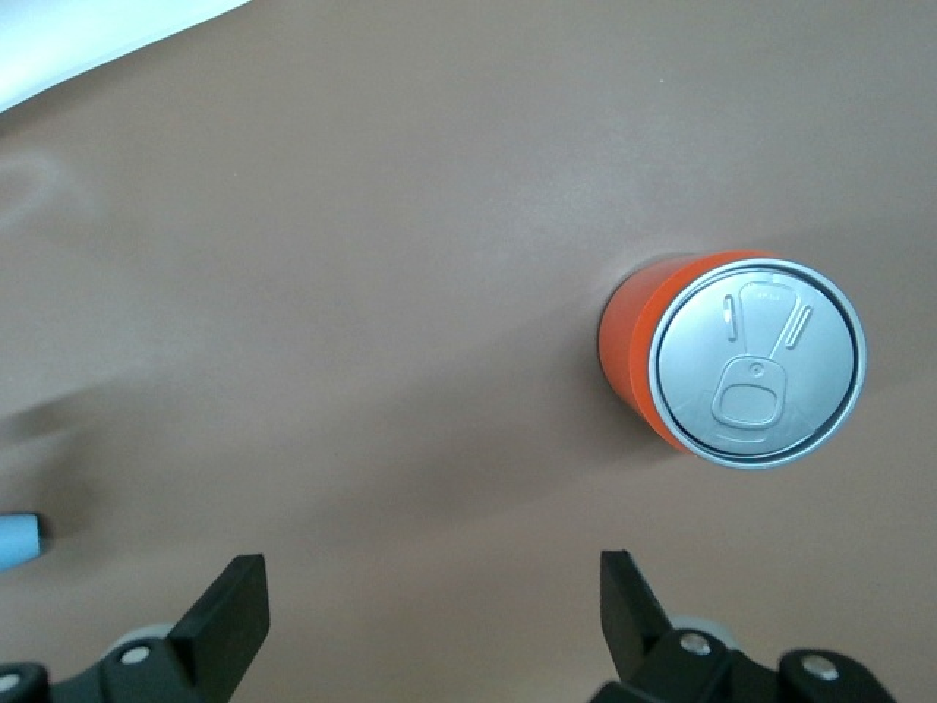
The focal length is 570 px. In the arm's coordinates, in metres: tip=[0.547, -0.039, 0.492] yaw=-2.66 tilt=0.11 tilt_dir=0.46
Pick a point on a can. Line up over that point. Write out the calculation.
Can: pixel (734, 350)
Spot straight below the gripper: (503, 357)
Error right in the picture ≈ 0.186 m
Error up in the picture ≈ 0.029 m
Picture right, in the arm's axes = (cos(yaw), sin(yaw)) = (cos(-2.66), sin(-2.66)) = (-0.886, -0.463)
Picture up, in the arm's axes = (-sin(yaw), cos(yaw)) = (0.463, -0.886)
Move = error right × picture right + error up × picture up = 0.186 × (-0.886, -0.463) + 0.029 × (0.463, -0.886) = (-0.151, -0.112) m
Target = tip + move = (0.547, -0.039) + (-0.151, -0.112) = (0.396, -0.151) m
Length of the move = √((-0.151)² + (-0.112)²) = 0.188 m
Lined up already (within 0.02 m)? 0.188 ≥ 0.02, so no
